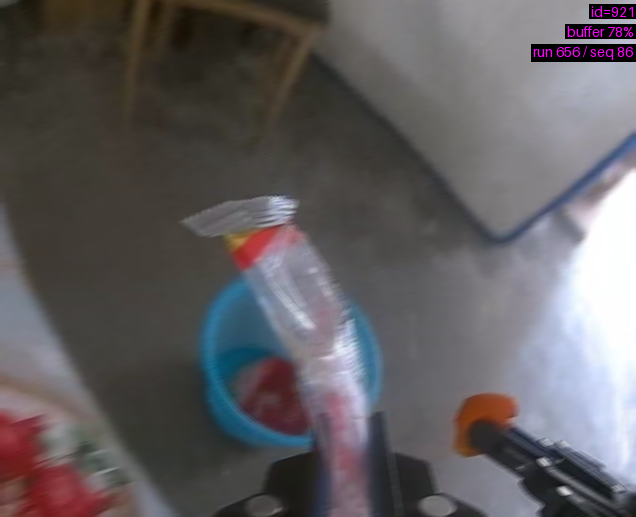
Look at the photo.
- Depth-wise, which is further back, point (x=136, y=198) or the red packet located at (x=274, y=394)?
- Point (x=136, y=198).
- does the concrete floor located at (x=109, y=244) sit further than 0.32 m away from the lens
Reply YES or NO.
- YES.
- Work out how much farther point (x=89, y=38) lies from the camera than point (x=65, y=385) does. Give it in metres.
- 0.888 m.
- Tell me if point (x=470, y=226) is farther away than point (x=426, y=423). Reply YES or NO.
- YES.
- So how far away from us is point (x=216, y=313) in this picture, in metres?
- About 0.542 m from the camera.
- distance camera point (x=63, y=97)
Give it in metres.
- I'd say 0.931 m.
